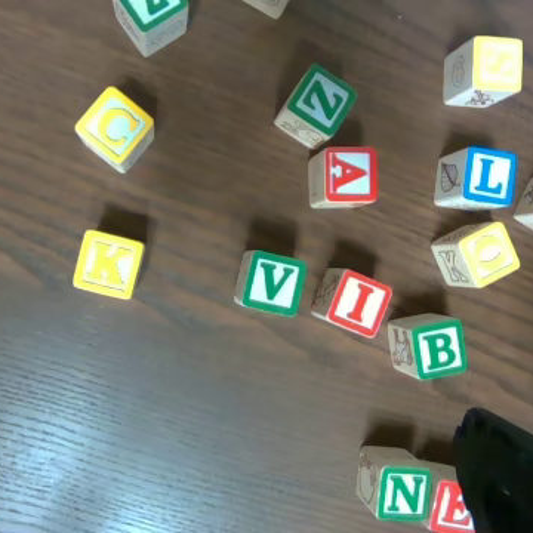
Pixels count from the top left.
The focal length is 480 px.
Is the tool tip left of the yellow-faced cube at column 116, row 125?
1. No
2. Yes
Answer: 1
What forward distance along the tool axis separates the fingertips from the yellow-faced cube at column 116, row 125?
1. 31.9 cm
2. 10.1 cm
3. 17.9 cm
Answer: 3
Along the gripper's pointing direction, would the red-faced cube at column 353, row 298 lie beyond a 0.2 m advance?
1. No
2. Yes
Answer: 1
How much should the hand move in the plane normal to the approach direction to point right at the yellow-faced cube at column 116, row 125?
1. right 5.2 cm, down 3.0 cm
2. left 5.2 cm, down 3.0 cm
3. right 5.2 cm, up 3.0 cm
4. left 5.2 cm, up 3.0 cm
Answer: 4
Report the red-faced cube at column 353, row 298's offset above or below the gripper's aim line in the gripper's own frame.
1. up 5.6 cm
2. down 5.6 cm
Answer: 2
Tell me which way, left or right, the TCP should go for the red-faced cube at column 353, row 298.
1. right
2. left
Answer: 1
